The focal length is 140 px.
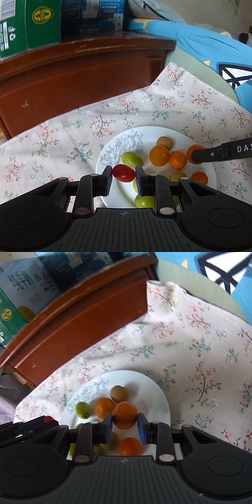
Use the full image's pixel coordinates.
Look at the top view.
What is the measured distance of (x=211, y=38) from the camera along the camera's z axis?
0.257 meters

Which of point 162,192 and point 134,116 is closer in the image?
point 162,192

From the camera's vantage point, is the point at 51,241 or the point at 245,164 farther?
the point at 245,164

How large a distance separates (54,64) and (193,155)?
274 mm

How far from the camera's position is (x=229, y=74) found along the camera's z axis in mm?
257

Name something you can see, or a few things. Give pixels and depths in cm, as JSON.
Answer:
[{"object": "brown wooden cabinet", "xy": [70, 77], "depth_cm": 26.0}, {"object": "floral cloth", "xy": [105, 120], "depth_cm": 30.2}, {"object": "white plate", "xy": [116, 147], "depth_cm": 24.7}]

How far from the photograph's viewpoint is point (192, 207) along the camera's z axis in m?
0.058

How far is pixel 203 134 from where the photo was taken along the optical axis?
1.016ft

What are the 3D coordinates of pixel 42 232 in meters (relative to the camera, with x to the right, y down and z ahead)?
(-0.035, 0.043, 0.039)

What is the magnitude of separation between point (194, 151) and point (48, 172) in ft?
0.766

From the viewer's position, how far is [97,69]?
0.934 feet

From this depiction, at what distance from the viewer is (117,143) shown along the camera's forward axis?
0.252m

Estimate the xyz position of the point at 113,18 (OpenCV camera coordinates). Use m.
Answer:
(-0.041, -0.373, 0.395)

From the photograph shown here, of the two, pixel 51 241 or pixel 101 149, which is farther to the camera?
pixel 101 149

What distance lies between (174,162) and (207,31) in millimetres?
330

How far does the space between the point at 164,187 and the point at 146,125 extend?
0.754 feet

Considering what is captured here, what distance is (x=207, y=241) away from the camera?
0.035 metres

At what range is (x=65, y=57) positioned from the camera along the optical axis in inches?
8.52
